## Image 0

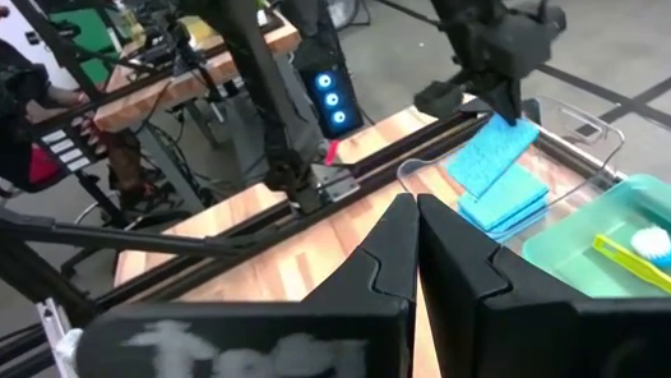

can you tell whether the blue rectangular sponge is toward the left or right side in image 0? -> Right.
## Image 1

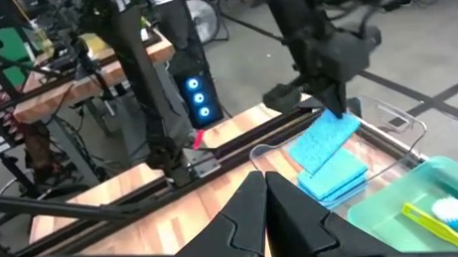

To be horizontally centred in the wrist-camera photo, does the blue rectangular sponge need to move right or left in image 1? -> Left.
